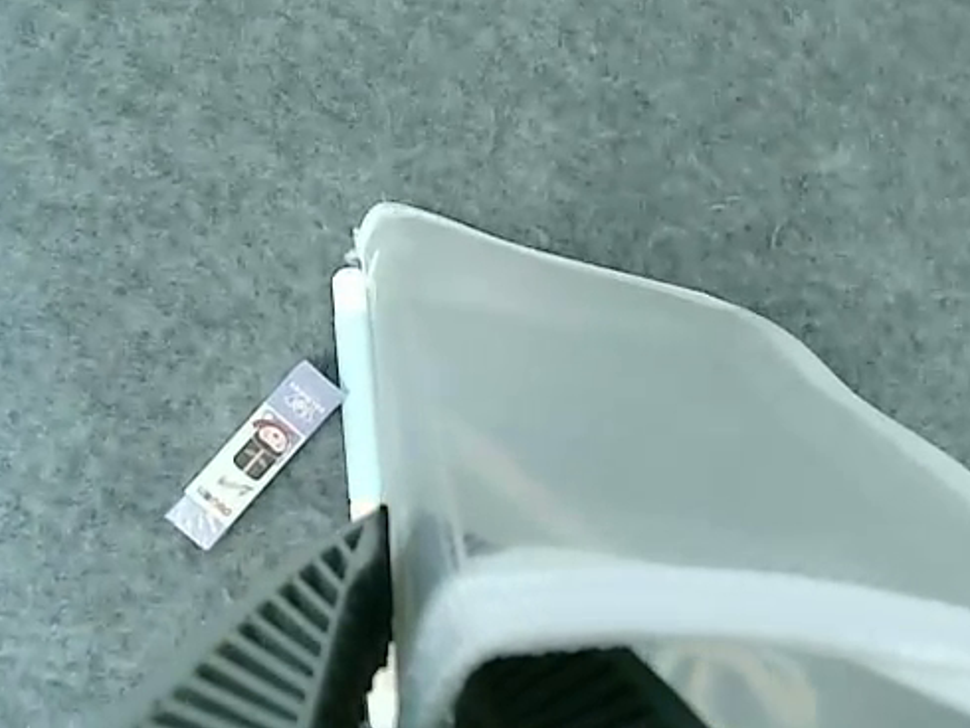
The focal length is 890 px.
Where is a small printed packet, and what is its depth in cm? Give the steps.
Pixel: (303, 400)
Opposite edges: (185, 532), (324, 378)
Apparent size = √((324 - 185)² + (532 - 378)²) = 207 px
Physical size ≈ 6.0 cm
Distance from the camera = focal length × physical size / apparent size = 890 × 6.0 / 207 = 25.8 cm
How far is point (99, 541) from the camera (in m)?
0.25
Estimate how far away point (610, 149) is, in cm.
28.0
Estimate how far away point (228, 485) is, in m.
0.26
